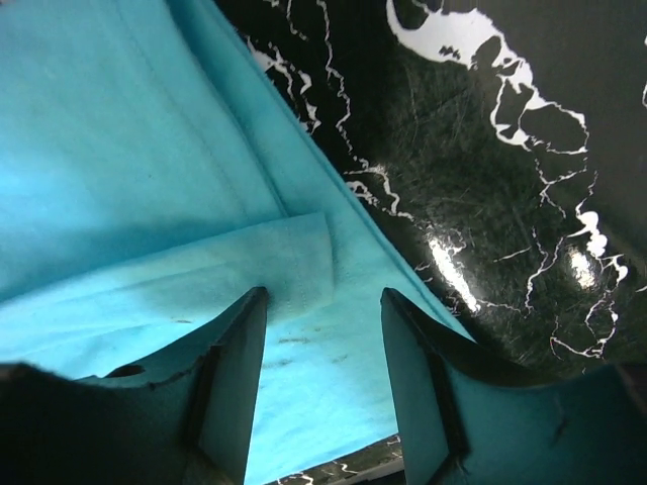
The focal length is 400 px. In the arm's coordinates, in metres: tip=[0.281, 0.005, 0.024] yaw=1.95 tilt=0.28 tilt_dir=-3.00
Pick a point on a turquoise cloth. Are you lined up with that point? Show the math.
Turquoise cloth: pixel (167, 189)
Going straight down, the gripper lands at: (321, 277)
Error right in the picture ≈ -0.051 m
Error up in the picture ≈ 0.042 m
Picture right, in the arm's axes = (cos(yaw), sin(yaw)) = (cos(1.95), sin(1.95)) = (-0.370, 0.929)
Picture up, in the arm's axes = (-sin(yaw), cos(yaw)) = (-0.929, -0.370)
Move = error right × picture right + error up × picture up = -0.051 × (-0.370, 0.929) + 0.042 × (-0.929, -0.370) = (-0.020, -0.063) m
Target = tip + move = (0.281, 0.005) + (-0.020, -0.063) = (0.261, -0.058) m
Length of the move = √((-0.020)² + (-0.063)²) = 0.066 m
Lined up (within 0.02 m)? 0.066 ≥ 0.02, so no
